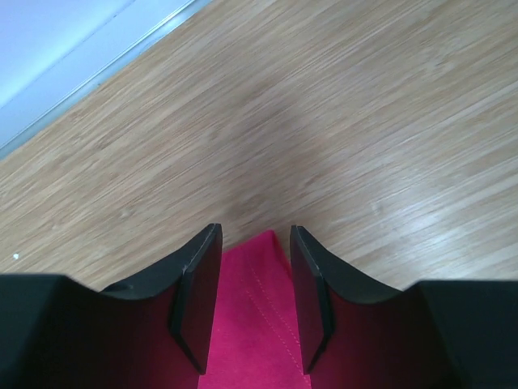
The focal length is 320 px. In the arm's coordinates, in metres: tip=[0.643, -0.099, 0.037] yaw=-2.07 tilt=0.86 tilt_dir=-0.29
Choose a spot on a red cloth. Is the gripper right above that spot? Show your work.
Red cloth: pixel (254, 352)
Spot straight below the gripper: (259, 228)
Gap right in the image ~ -0.004 m
Gap up in the image ~ -0.066 m
Image right, in the arm's axes = (cos(yaw), sin(yaw)) = (cos(-2.07), sin(-2.07)) = (-0.479, -0.878)
Image up, in the arm's axes = (-sin(yaw), cos(yaw)) = (0.878, -0.479)
Move = gap right * image right + gap up * image up = -0.004 * (-0.479, -0.878) + (-0.066) * (0.878, -0.479) = (-0.056, 0.035) m
Target = tip + move = (0.643, -0.099) + (-0.056, 0.035) = (0.587, -0.064) m
Length of the move = sqrt((-0.056)**2 + 0.035**2) = 0.066 m
Lined up (within 0.02 m)? 0.066 >= 0.02, so no
